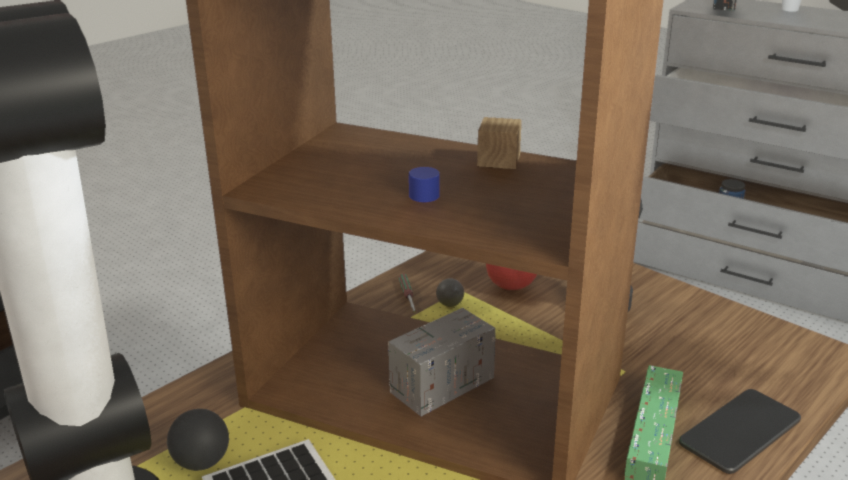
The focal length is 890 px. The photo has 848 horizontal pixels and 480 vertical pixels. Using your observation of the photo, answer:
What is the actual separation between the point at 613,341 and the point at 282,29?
54.2cm

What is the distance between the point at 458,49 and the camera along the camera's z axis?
17.166 ft

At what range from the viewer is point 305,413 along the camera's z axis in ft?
3.62

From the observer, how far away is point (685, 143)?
9.244 ft

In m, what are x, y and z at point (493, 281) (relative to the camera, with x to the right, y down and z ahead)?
(0.107, 0.064, 1.377)

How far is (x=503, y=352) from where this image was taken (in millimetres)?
1216

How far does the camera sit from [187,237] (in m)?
3.15

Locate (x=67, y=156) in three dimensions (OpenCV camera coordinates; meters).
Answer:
(-0.279, -0.065, 0.697)

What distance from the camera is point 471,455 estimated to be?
3.392 ft

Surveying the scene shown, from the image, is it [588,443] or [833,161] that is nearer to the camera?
[588,443]

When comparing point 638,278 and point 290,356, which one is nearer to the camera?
point 290,356

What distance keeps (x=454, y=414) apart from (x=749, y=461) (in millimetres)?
350

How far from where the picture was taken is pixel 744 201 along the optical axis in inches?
103.97

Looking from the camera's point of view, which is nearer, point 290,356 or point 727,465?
point 727,465

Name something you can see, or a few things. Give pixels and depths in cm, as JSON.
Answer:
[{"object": "phone", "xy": [739, 430], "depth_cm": 107.9}, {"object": "screwdriver", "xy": [407, 289], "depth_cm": 136.5}]

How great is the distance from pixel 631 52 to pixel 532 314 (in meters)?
0.56

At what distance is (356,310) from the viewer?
4.310 feet

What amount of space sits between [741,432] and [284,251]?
23.85 inches
